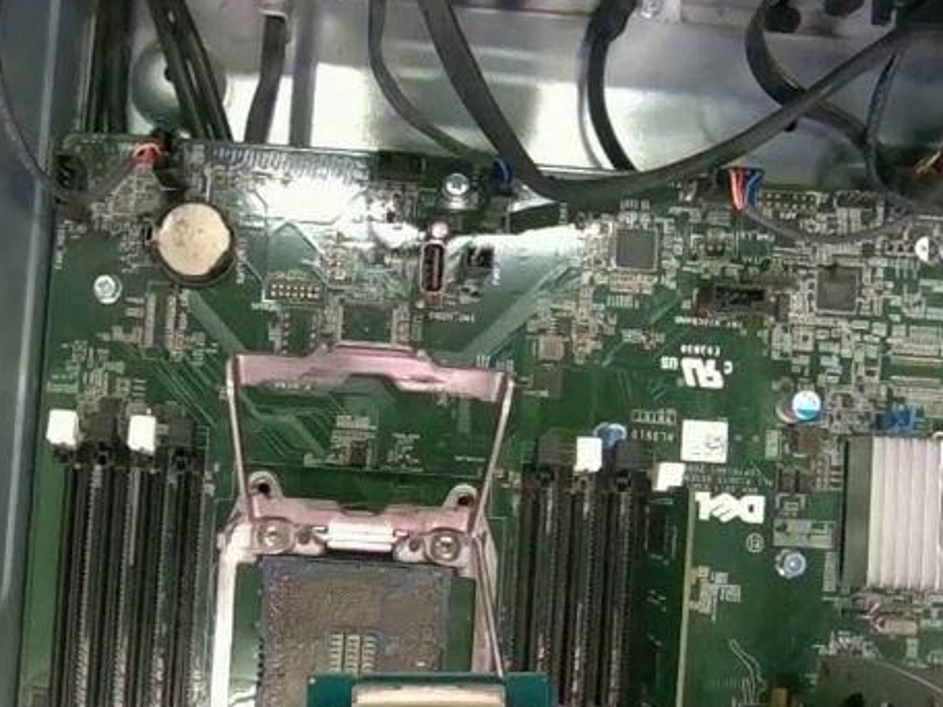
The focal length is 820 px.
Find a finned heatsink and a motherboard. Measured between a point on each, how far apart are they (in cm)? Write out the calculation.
Finned heatsink: at (937, 505), depth: about 22.3 cm
Motherboard: at (387, 414), depth: about 22.9 cm
Difference in the image plane: about 15.3 cm
Depth difference = 22.9 - 22.3 = 0.6 cm
Straight-line distance = sqrt(difference in the image plane^2 + depth difference^2) = sqrt(15.3^2 + 0.6^2) = 15.3 cm
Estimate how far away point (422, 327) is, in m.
0.230
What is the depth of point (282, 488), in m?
0.228
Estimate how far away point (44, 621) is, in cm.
22.4
